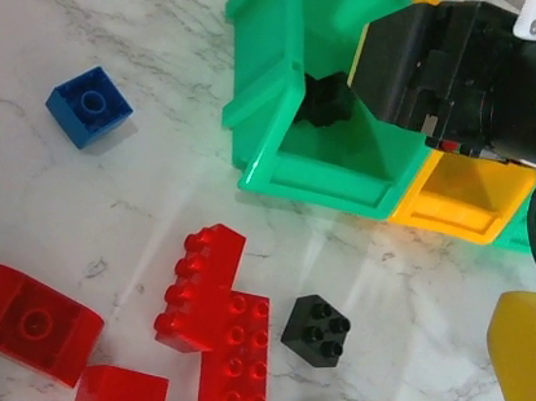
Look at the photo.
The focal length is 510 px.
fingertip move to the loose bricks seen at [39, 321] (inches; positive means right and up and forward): -3.4, -3.9, 3.4
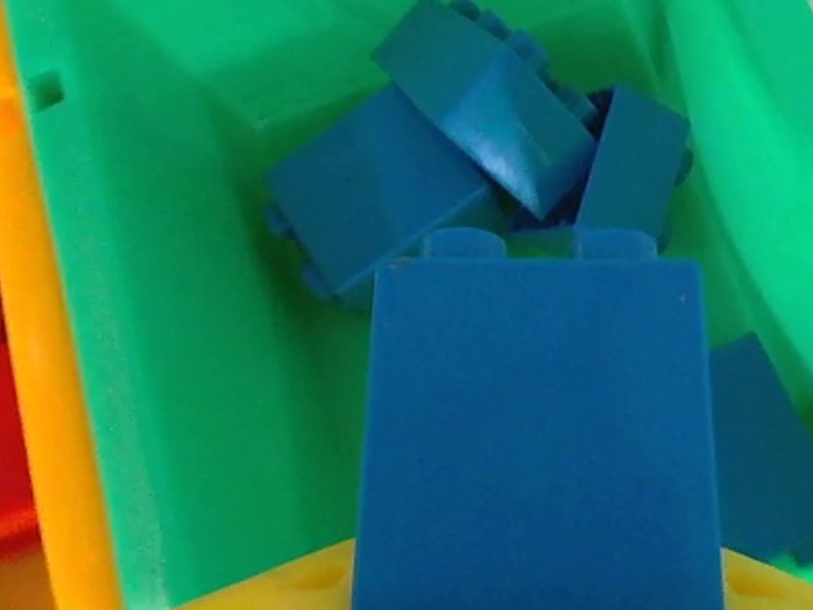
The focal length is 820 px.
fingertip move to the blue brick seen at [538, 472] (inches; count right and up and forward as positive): 0.0, 1.0, -0.4
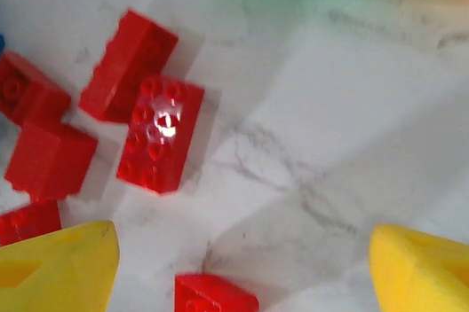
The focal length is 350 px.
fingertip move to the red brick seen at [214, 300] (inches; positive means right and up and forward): -0.5, -3.0, 1.5
